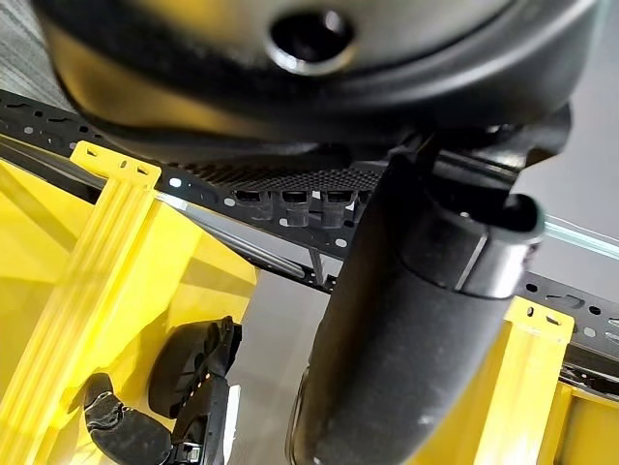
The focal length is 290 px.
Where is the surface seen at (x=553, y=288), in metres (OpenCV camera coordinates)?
(0.217, 0.038, 0.279)

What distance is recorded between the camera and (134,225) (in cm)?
28.7

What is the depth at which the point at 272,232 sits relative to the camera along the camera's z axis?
11.63 inches

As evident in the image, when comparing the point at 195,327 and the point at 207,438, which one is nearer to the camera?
the point at 207,438

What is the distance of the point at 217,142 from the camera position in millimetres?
68

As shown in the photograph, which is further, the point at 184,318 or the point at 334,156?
the point at 184,318

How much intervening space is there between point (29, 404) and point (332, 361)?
0.331 m

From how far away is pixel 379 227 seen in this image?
68 millimetres

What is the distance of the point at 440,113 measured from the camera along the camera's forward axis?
0.050 meters

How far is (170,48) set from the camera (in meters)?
0.053

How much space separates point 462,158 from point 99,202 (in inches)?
13.77

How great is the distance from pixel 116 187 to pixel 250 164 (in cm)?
30.1

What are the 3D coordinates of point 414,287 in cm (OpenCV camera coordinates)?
(2.0, 0.9, 6.6)

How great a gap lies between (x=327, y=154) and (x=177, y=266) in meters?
0.346

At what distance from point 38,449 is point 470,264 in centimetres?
37.7

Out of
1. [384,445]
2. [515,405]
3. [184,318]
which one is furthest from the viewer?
[184,318]

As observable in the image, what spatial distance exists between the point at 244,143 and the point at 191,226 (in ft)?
1.070

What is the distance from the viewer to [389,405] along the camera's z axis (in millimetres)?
82

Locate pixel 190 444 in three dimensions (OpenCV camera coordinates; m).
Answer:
(-0.122, 0.177, 0.268)

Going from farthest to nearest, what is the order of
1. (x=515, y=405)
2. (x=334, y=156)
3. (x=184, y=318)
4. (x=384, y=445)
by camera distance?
(x=184, y=318), (x=515, y=405), (x=384, y=445), (x=334, y=156)

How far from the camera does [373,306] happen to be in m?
0.072

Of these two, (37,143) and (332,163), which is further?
(37,143)

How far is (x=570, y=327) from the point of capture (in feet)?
0.890
